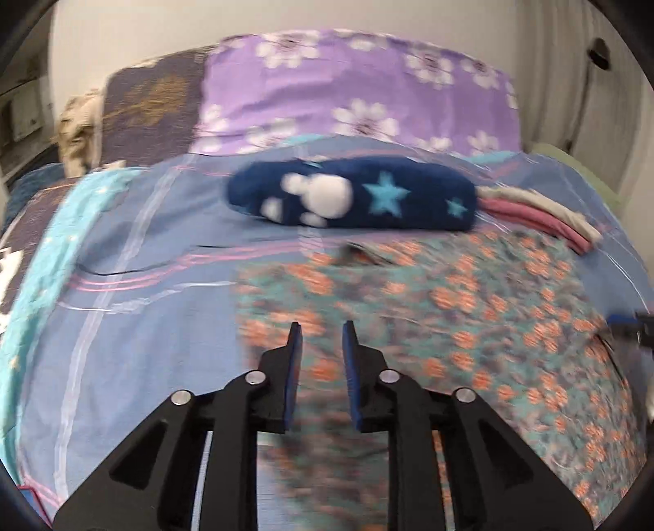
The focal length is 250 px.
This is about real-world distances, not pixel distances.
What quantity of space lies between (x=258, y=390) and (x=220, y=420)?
1.7 centimetres

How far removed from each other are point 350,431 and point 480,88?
1336mm

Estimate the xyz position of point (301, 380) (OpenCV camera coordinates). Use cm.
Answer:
(-1.6, 8.1, 16.3)

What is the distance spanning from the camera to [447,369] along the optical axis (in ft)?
0.555

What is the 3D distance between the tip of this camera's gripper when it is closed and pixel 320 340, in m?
0.056

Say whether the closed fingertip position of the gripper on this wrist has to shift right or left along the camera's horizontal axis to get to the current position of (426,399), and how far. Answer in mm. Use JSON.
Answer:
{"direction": "right", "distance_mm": 32}

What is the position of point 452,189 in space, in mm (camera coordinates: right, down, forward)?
(164, -97, 281)

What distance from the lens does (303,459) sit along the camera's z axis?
122 millimetres

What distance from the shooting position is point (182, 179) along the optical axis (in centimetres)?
45.7

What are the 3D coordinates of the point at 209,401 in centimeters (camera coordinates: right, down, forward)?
(-3.8, 4.5, 6.8)

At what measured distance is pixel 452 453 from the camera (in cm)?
5.1

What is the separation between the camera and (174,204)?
404 millimetres

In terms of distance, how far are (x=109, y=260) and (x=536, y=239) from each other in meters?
0.681

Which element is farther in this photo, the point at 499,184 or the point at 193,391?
the point at 499,184

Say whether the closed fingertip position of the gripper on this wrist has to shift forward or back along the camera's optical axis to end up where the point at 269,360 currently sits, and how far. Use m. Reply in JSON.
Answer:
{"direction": "back", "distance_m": 0.042}

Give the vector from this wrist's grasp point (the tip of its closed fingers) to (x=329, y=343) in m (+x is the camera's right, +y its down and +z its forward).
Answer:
(0.004, 0.024, 0.053)

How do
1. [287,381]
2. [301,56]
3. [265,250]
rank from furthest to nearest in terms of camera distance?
[301,56] > [265,250] > [287,381]

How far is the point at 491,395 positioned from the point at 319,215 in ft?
0.942

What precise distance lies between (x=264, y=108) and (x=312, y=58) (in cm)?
27.9

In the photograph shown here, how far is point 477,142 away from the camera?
0.856 metres

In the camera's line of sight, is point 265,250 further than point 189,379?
Yes

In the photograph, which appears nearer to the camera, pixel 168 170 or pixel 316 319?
pixel 316 319

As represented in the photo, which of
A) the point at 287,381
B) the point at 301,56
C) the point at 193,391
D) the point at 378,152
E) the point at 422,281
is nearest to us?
the point at 287,381

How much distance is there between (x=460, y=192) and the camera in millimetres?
279

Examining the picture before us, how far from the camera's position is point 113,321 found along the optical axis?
0.230 meters

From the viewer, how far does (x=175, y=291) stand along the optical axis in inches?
9.68

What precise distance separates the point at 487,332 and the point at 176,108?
3.488 feet
